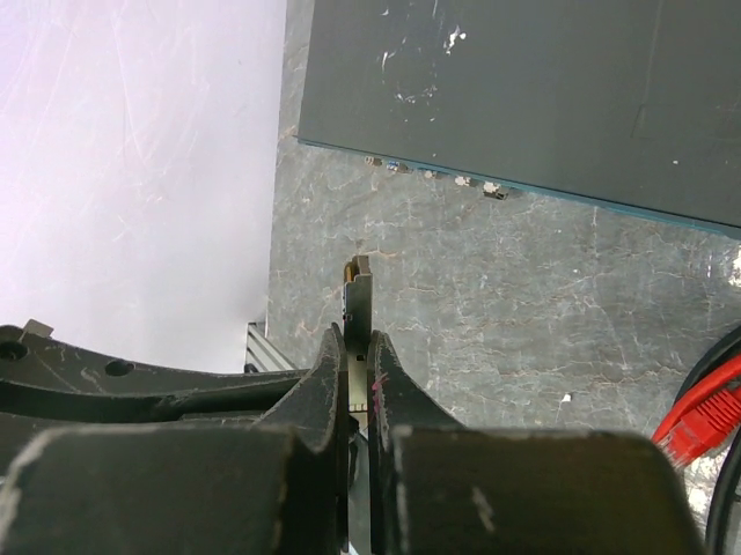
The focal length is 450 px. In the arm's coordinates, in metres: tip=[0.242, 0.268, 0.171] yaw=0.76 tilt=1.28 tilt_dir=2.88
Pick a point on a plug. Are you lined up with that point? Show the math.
Plug: at (358, 289)
Going straight down, the gripper lands at: (632, 331)
Offset right in the image ≈ 0.017 m (measured parallel to the ground, though from here the point appears left of the landing spot)
Offset up in the image ≈ 0.015 m
Image right, in the arm's axes = (cos(yaw), sin(yaw)) = (cos(0.76), sin(0.76)) = (0.725, 0.689)
Image up, in the arm's axes = (-sin(yaw), cos(yaw)) = (-0.689, 0.725)
Move = offset right × image right + offset up × image up = 0.017 × (0.725, 0.689) + 0.015 × (-0.689, 0.725) = (0.002, 0.023) m
New position = tip + move = (0.242, 0.268) + (0.002, 0.023) = (0.244, 0.291) m
Length of the move = √(0.002² + 0.023²) = 0.023 m
Lined up (within 0.02 m)? 0.023 ≥ 0.02, so no
